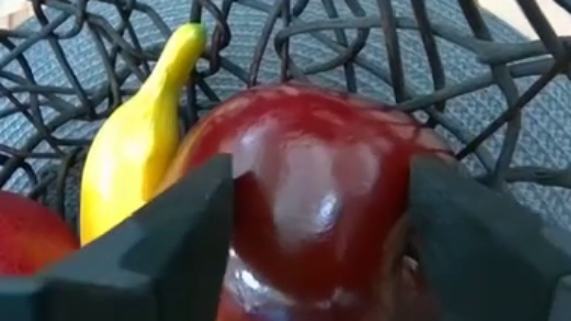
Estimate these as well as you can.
How far are the tips of the gripper jaws from the darker red apple seen at 311,162? Use centimeters. Answer: 1.3 cm
Figure out the distance from the fingertips to the banana seen at 135,138. Use centimeters. Answer: 5.2 cm
